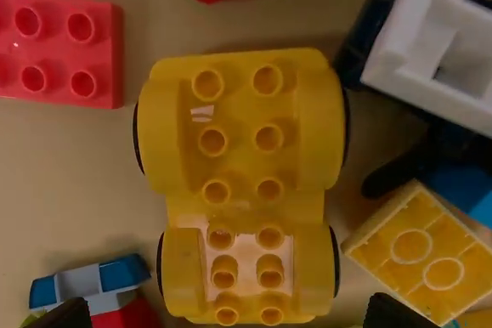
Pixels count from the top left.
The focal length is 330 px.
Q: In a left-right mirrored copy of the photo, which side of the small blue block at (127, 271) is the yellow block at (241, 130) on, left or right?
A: Left
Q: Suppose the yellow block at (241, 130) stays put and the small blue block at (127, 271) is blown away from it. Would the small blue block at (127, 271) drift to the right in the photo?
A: No
